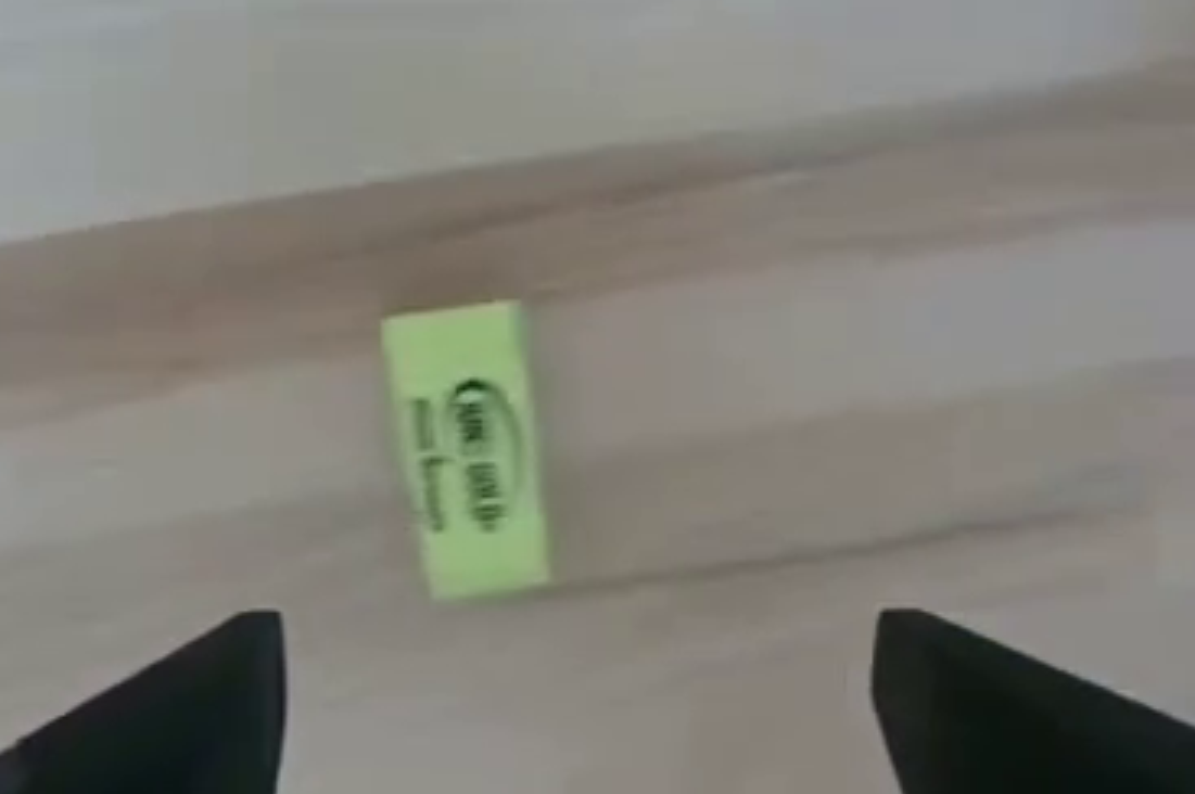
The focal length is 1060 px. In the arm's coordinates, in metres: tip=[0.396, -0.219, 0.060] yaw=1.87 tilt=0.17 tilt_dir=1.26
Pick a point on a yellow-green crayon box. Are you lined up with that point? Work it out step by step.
Yellow-green crayon box: at (457, 349)
Where the gripper would land: (508, 450)
Offset right in the picture ≈ -0.008 m
Offset up in the picture ≈ 0.016 m
Picture right, in the arm's axes = (cos(yaw), sin(yaw)) = (cos(1.87), sin(1.87)) = (-0.295, 0.956)
Picture up, in the arm's axes = (-sin(yaw), cos(yaw)) = (-0.956, -0.295)
Move = offset right × picture right + offset up × picture up = -0.008 × (-0.295, 0.956) + 0.016 × (-0.956, -0.295) = (-0.013, -0.012) m
Goal = tip + move = (0.396, -0.219) + (-0.013, -0.012) = (0.383, -0.231) m
Distance to move = √((-0.013)² + (-0.012)²) = 0.018 m
Lined up (within 0.02 m)? 0.018 < 0.02, so yes
